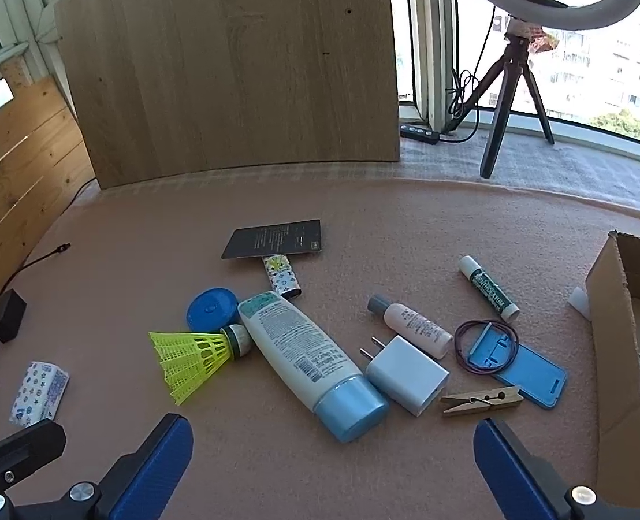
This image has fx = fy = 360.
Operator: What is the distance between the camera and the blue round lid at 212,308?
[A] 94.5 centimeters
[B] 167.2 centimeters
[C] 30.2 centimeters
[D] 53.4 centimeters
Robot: [C]
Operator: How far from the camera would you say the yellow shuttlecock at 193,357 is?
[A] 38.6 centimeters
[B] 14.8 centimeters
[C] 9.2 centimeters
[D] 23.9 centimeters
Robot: [D]
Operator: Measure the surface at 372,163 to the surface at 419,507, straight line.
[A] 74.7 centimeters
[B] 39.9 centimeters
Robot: [B]
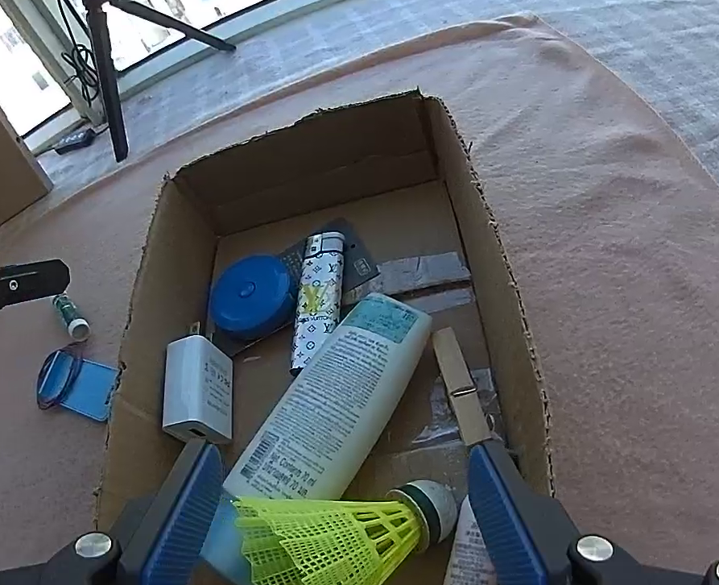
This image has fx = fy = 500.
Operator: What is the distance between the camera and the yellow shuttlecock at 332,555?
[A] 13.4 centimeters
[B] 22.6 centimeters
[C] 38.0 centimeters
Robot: [A]
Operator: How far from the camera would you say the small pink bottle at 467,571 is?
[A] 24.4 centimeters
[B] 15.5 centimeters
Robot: [B]
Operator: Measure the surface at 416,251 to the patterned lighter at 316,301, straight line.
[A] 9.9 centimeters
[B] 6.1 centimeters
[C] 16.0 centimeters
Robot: [B]
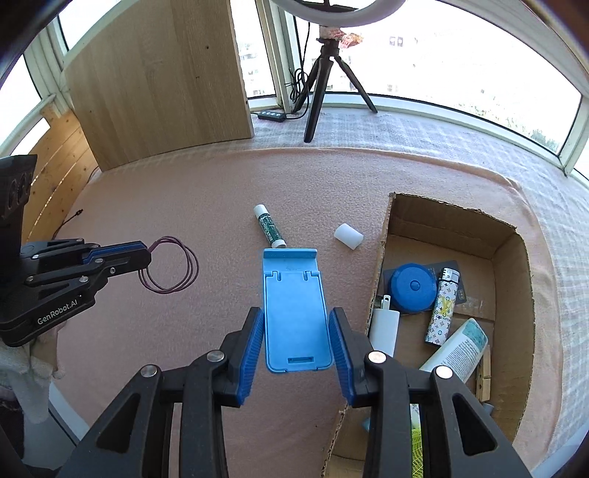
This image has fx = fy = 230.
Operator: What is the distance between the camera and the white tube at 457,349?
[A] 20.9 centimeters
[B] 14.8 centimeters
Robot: [B]
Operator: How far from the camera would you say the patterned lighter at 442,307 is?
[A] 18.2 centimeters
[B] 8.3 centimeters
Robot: [A]
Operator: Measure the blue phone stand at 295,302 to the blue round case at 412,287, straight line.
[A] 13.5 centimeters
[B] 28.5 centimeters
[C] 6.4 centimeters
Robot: [A]
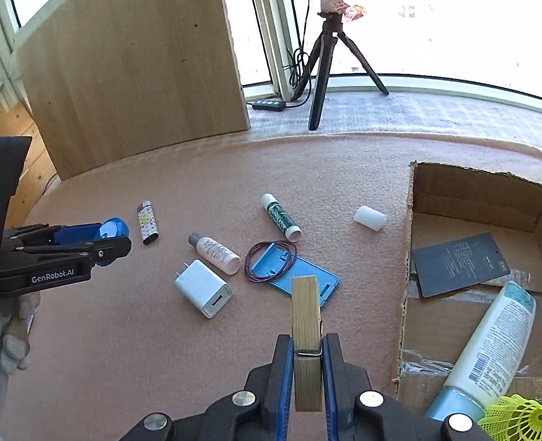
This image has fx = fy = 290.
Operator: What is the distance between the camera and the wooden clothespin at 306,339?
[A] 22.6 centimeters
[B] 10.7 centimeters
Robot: [B]
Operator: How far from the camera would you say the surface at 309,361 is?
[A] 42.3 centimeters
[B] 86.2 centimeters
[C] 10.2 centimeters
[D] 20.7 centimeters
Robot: [C]
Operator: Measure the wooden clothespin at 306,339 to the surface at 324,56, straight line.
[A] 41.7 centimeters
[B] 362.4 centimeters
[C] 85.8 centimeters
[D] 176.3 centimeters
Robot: [A]
